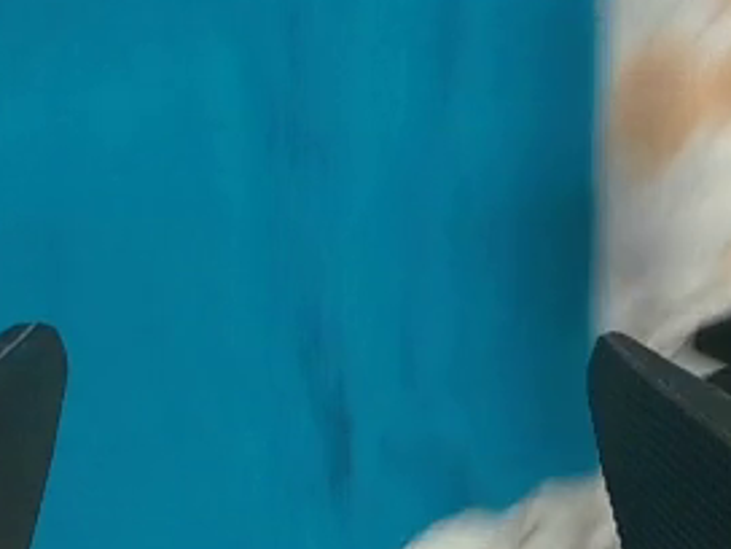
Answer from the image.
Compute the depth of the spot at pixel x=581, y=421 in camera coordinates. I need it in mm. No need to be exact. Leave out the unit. 383
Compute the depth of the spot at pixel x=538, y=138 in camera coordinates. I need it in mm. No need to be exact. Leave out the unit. 334
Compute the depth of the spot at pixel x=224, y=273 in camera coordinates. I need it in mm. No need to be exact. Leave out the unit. 297
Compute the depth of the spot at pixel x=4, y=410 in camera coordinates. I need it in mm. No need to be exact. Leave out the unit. 124
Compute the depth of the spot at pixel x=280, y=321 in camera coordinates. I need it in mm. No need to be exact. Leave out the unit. 309
